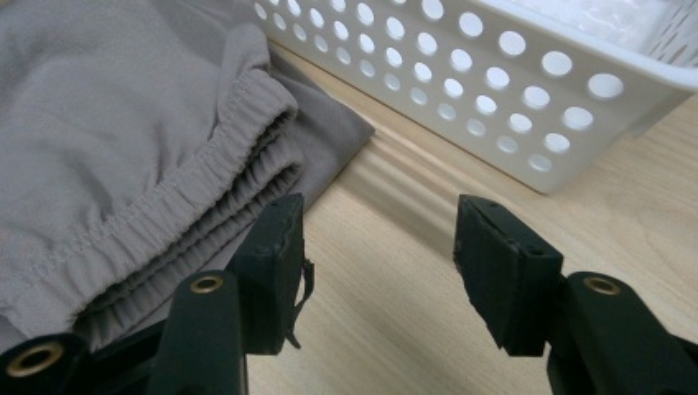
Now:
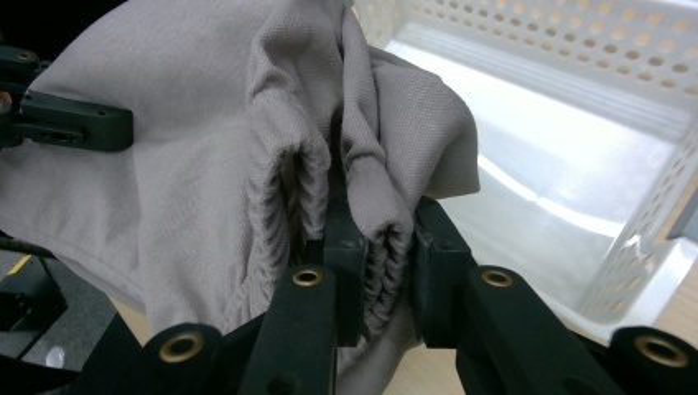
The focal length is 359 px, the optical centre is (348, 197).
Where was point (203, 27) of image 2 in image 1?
out of view
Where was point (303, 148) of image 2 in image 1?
moved
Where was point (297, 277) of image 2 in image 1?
on the gripper
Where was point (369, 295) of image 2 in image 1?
on the gripper
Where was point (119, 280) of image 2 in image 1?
out of view
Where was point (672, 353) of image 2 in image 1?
on the gripper
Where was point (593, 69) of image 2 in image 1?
out of view
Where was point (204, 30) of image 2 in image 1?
out of view
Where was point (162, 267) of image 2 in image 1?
out of view
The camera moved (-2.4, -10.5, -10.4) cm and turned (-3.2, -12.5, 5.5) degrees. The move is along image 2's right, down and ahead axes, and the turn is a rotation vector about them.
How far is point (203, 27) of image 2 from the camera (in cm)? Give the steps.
Same point in image 1: out of view, so can't triangulate
Estimated depth ≈ 15.0 cm
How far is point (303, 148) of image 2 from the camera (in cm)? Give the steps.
Same point in image 1: it moved, so can't triangulate
Estimated depth ≈ 8.4 cm
